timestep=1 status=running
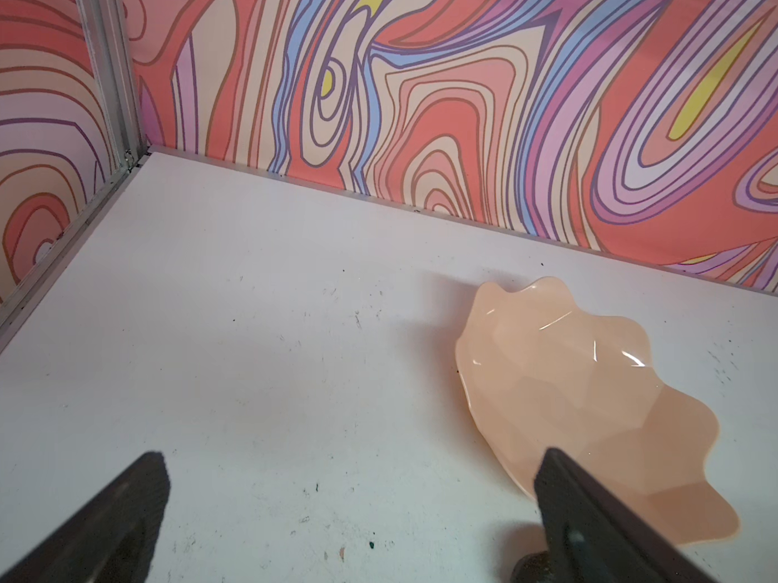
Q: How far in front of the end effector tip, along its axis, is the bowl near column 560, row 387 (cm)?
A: 25 centimeters.
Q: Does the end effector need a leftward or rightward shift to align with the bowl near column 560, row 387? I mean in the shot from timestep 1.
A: Right.
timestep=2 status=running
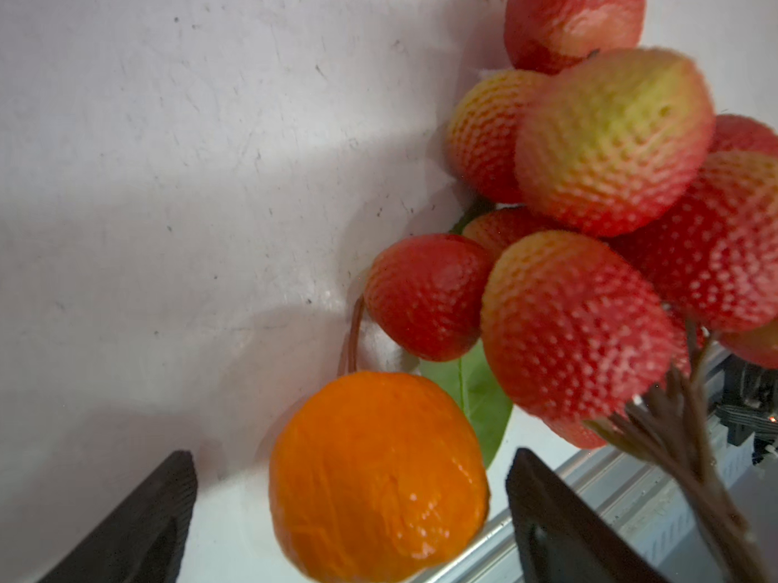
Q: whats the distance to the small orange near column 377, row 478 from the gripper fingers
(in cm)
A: 2 centimeters.
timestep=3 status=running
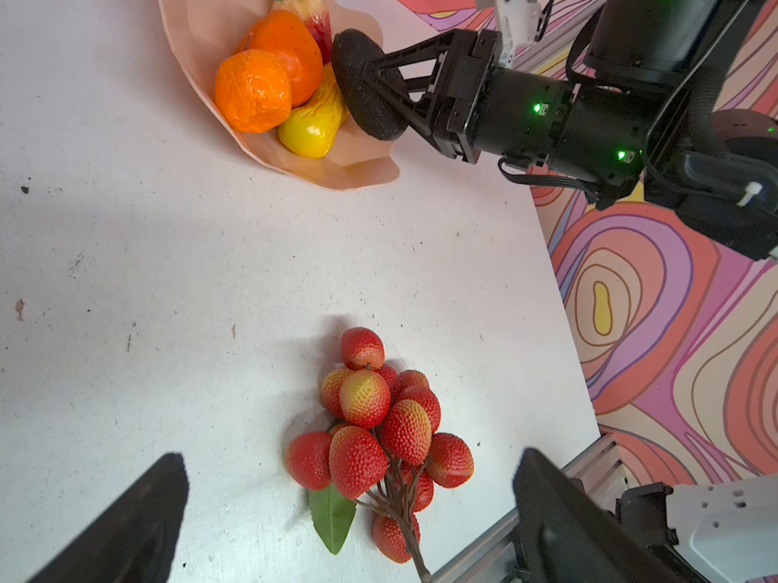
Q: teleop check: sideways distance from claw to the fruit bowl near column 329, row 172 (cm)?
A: Left 1 centimeter.
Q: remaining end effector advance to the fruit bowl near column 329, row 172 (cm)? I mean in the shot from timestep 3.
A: 29 centimeters.
